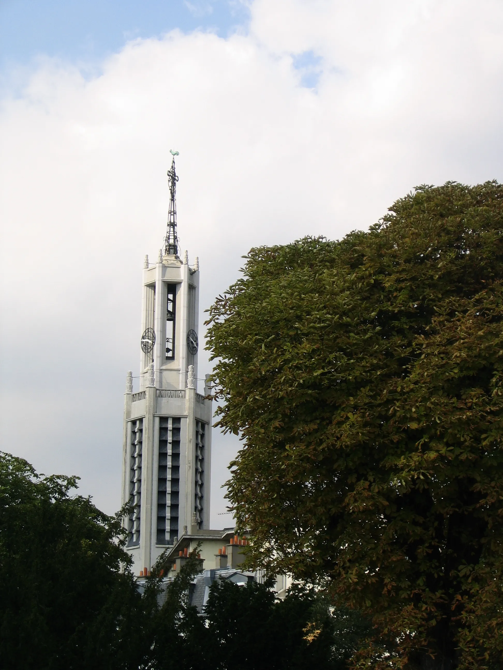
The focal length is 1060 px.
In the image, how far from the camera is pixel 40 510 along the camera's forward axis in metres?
22.3

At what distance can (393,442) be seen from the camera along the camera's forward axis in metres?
22.6

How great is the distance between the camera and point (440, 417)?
70.4 feet

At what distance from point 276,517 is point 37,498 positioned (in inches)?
746

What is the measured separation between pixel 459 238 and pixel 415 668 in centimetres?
970

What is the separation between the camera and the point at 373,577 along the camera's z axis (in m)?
22.4

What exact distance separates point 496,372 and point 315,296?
14.6 feet

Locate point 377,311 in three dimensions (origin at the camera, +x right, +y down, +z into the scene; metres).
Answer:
(2.81, -0.52, 23.67)

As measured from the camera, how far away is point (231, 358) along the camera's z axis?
1018 inches

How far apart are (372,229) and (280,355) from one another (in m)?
4.30

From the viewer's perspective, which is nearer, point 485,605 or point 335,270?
point 485,605

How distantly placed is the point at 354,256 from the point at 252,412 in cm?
448

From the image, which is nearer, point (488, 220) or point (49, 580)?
point (49, 580)

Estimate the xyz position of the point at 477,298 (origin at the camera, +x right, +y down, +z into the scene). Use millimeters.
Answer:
(4947, -806, 23188)

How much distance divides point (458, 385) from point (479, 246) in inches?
143

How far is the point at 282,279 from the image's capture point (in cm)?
2519

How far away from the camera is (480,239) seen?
23969 millimetres

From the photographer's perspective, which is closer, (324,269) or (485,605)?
(485,605)

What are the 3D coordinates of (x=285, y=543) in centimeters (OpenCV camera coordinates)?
(76, 472, 2402)

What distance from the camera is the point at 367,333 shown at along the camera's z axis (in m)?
23.6

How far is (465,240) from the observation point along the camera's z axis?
2420 centimetres
